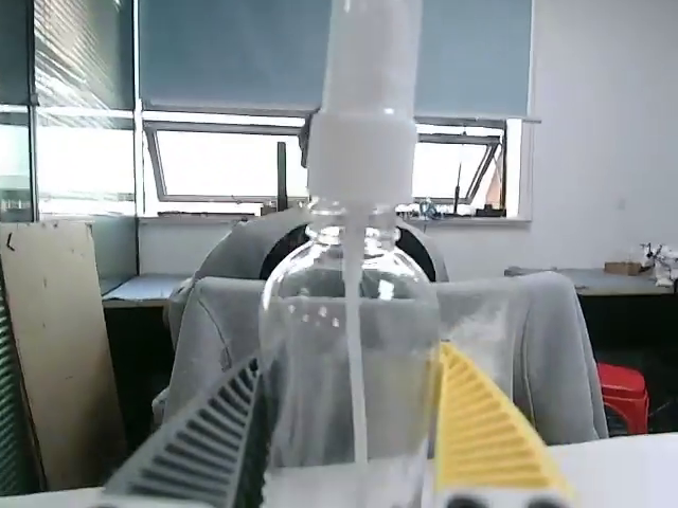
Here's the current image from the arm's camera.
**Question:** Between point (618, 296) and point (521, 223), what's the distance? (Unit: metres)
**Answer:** about 0.73 meters

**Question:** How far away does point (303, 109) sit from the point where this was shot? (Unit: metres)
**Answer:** about 2.36 meters

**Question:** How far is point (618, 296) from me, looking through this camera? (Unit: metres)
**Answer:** about 2.08 meters

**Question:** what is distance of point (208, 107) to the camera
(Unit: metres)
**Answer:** about 2.29 meters

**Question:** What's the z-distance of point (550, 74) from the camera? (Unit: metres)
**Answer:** about 2.62 meters

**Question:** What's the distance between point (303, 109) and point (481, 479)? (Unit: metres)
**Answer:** about 2.39 meters

